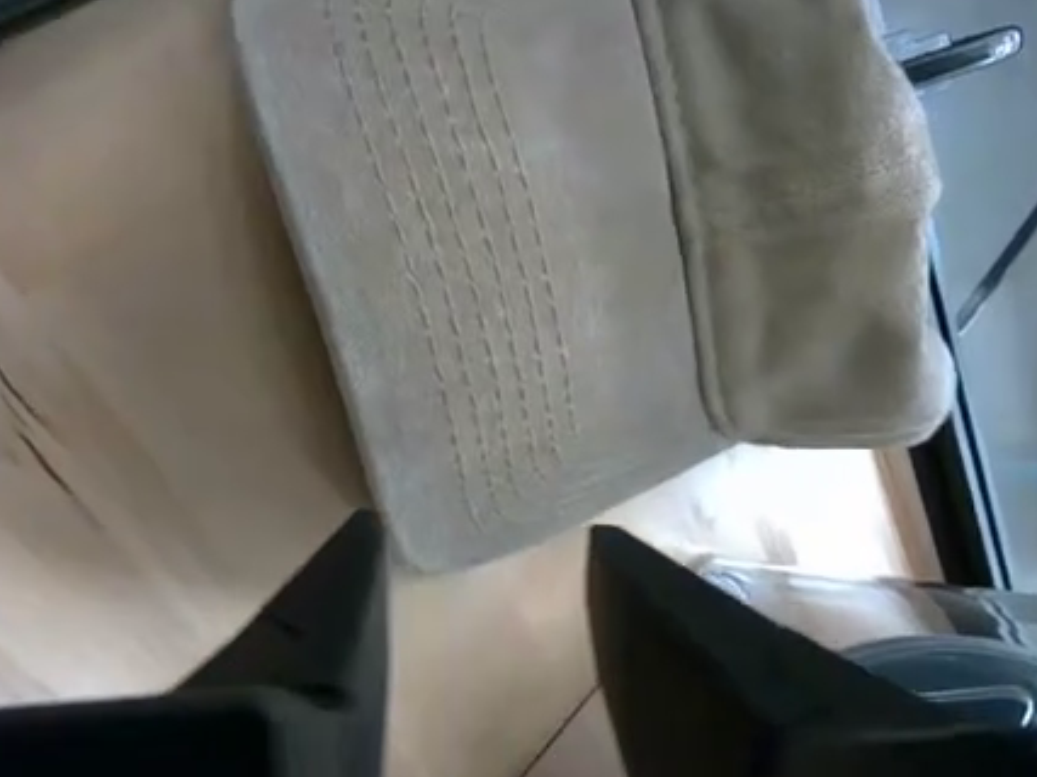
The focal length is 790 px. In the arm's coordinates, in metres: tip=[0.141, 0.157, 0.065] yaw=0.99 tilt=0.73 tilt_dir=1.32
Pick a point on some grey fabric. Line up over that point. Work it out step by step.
Grey fabric: pixel (559, 253)
Going straight down, the gripper lands at: (271, 479)
Error right in the image: about 0.044 m
Error up in the image: about 0.047 m
Image right, in the arm's axes = (cos(yaw), sin(yaw)) = (cos(0.99), sin(0.99)) = (0.549, 0.836)
Image up, in the arm's axes = (-sin(yaw), cos(yaw)) = (-0.836, 0.549)
Move = error right * image right + error up * image up = 0.044 * (0.549, 0.836) + 0.047 * (-0.836, 0.549) = (-0.015, 0.063) m
Goal = tip + move = (0.141, 0.157) + (-0.015, 0.063) = (0.126, 0.220) m
Length of the move = sqrt((-0.015)^2 + 0.063^2) = 0.065 m
Already lined up (within 0.02 m)? 0.065 >= 0.02, so no
